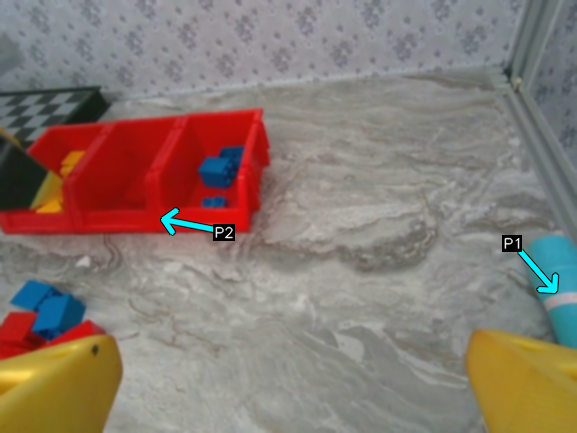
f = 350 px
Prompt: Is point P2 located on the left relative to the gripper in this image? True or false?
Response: true

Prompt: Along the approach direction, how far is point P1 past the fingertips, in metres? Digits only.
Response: 0.179

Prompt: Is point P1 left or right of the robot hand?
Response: right

